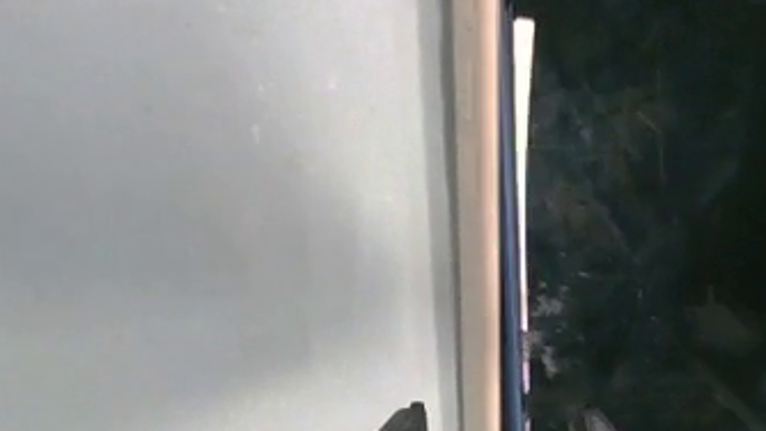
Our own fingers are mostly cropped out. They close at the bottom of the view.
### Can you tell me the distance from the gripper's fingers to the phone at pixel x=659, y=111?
about 71 mm

